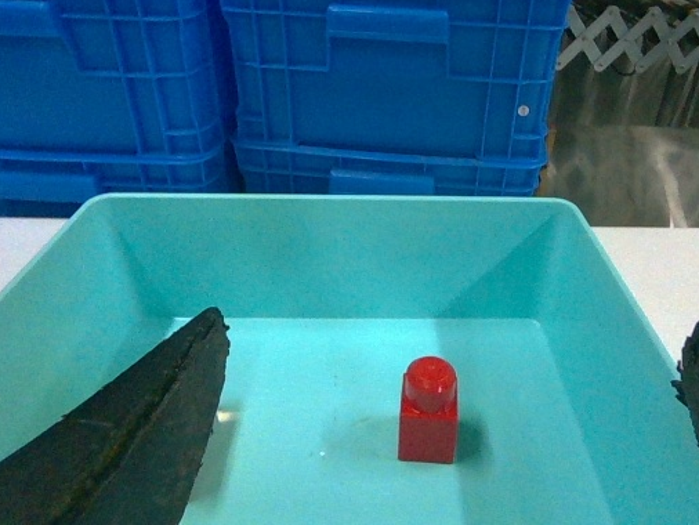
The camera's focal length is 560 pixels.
**Find: distance between gripper tips and the red block. (in inches) Digits only.**
7.9

**Is the blue box positioned less than 5.1 inches from the arm's fingertips? Write 1 for yes and 0 for no.**
0

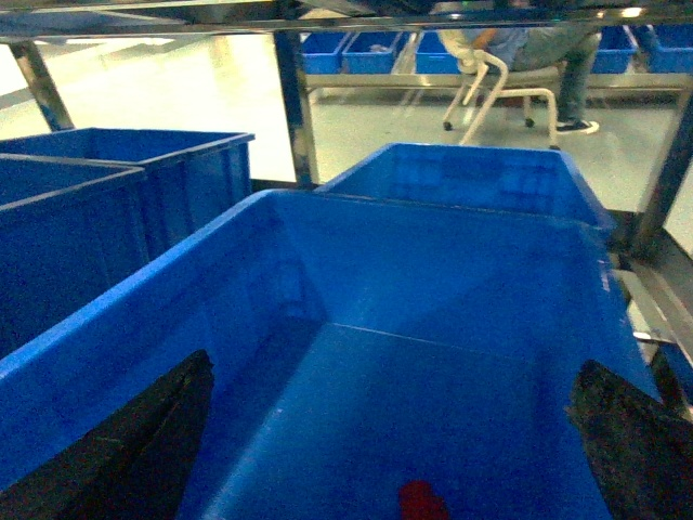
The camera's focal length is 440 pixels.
**Find: distance between gripper tips and the blue box. (in inches) Digits only.**
14.6

**Is the red block positioned less than 16 inches from the arm's fingertips? Write 1 for yes and 0 for no.**
1

